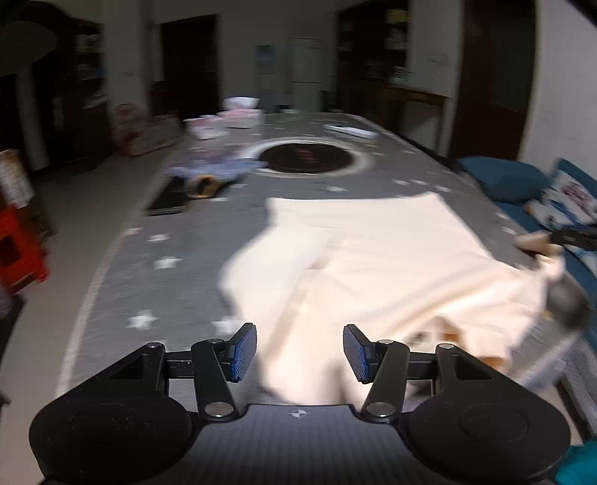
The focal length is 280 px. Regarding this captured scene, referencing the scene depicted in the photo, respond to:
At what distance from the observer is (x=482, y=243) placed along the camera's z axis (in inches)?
14.12

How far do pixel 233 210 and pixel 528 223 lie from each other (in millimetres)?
1405

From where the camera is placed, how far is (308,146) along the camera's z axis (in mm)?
686

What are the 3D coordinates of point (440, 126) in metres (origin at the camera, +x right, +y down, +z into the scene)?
(1.392, -1.350, 2.260)

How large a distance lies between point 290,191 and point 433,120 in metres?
2.672

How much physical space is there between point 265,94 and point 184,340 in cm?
500.4

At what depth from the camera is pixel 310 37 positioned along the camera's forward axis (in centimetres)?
343.5

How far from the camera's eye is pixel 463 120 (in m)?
1.991

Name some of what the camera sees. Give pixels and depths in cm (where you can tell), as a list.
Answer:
- dark round inset (308, 157): 61.7 cm
- cream garment (377, 261): 31.4 cm
- phone (168, 200): 43.3 cm
- grey star-patterned tablecloth (157, 239): 35.7 cm
- blue patterned cloth (213, 168)

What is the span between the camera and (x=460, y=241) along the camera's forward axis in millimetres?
346

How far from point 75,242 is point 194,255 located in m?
1.905

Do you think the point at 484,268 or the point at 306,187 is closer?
the point at 484,268

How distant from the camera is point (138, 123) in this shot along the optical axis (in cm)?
313.4

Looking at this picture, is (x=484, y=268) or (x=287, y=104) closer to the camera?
(x=484, y=268)

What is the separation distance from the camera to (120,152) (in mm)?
3069

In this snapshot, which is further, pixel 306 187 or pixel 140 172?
pixel 140 172

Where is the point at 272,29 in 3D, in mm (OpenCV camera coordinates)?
(-476, -3942, 3451)

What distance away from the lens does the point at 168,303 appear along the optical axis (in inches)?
10.52
